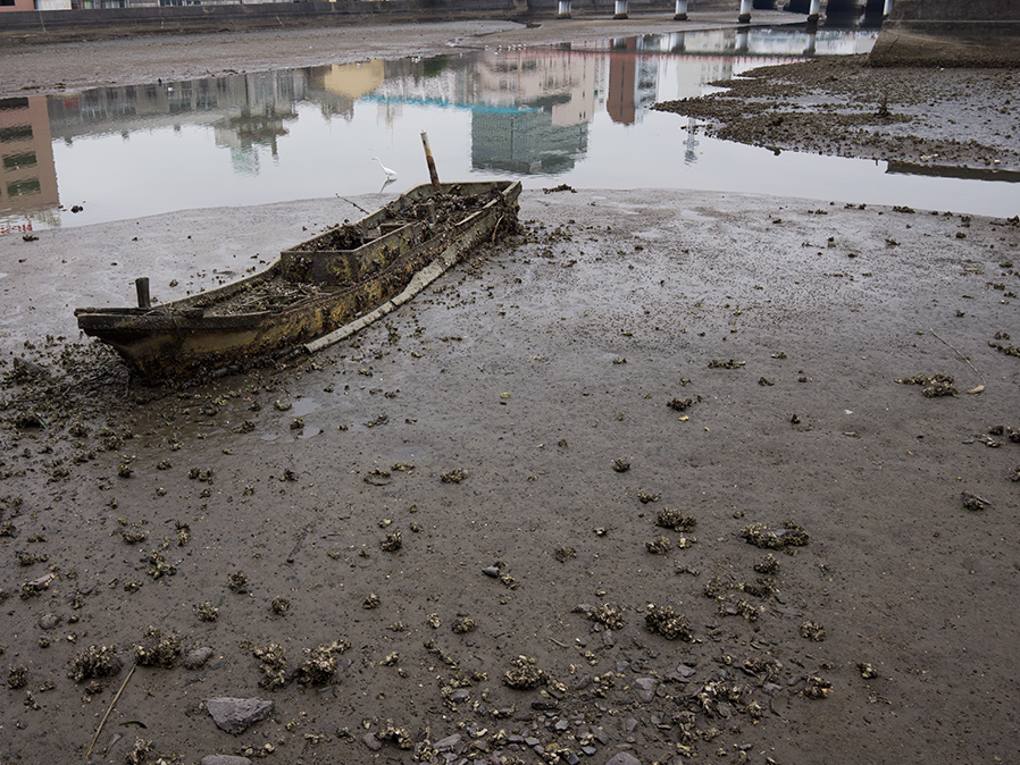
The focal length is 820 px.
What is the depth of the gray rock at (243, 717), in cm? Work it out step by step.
Edges: (205, 706), (273, 706)
True span: about 35.8 cm
Span in pixels = 273 - 205 = 68 px
Distance = focal length * true span / span in pixels = 820 * 35.8 / 68 = 431.7 cm
